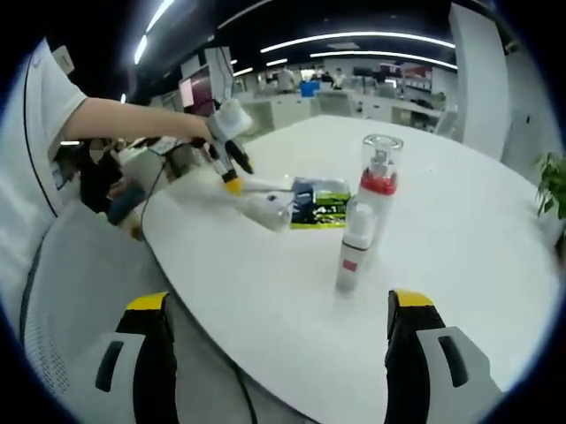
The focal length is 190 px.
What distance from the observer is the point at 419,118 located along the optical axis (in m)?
2.066

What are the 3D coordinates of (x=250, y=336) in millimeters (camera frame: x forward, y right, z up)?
(182, -34, -145)

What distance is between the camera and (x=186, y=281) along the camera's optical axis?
25.6cm

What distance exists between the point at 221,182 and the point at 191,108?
0.501m

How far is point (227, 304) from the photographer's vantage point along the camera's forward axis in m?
0.220

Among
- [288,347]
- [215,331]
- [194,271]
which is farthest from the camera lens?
[194,271]

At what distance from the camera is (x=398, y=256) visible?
0.232 metres

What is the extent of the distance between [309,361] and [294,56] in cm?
589.5

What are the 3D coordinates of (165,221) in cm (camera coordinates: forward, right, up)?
(39.9, -27.9, -2.1)

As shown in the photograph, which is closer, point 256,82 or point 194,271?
point 194,271

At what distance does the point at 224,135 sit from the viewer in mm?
330

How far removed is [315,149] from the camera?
597mm

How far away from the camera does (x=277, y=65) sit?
4127 millimetres

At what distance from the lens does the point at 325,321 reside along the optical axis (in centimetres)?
18.6

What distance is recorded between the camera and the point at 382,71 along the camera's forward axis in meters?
3.231

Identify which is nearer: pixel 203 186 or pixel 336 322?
pixel 336 322

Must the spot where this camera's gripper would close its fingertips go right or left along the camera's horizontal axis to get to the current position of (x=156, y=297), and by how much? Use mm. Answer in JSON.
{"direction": "left", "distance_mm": 84}

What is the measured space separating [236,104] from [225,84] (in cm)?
40.8

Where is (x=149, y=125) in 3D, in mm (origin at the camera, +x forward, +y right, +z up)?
(259, -241, 162)

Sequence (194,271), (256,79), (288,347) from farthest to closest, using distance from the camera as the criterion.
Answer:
(256,79) → (194,271) → (288,347)

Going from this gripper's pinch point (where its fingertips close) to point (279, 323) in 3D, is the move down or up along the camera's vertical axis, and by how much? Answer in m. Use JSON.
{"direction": "down", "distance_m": 0.075}

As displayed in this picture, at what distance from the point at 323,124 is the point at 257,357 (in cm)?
97.1

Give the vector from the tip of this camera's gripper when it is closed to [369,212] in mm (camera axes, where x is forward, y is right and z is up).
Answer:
(21, 66, 56)

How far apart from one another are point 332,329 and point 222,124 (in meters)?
0.373

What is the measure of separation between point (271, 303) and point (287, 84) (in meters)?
5.155

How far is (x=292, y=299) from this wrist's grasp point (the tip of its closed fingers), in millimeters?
103

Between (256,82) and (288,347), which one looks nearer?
(288,347)
